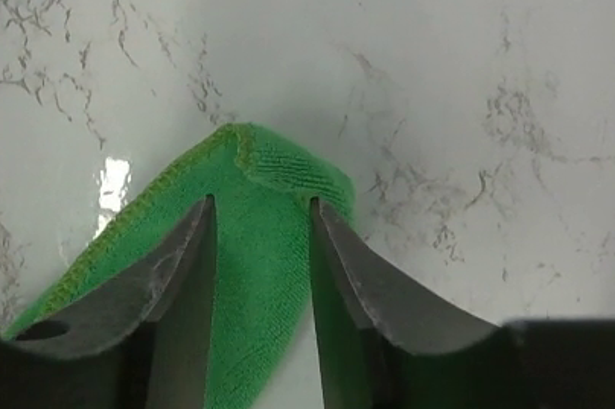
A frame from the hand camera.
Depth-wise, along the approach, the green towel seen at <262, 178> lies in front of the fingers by 0.029 m.
